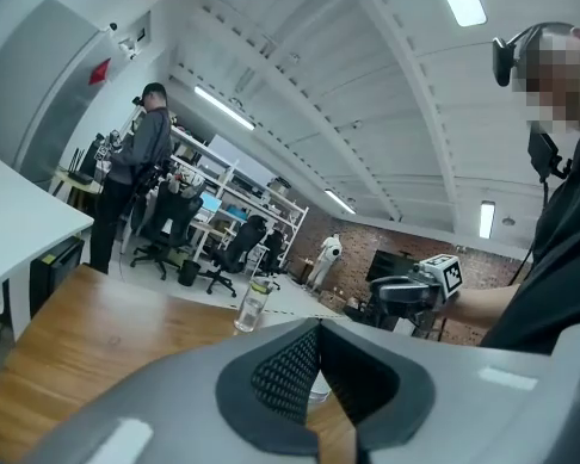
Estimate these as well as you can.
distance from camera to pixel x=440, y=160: 1.62 m
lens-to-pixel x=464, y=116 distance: 1.10 m
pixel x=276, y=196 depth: 3.68 m
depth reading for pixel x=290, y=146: 3.62 m
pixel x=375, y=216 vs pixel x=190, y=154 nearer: Pixel x=190, y=154
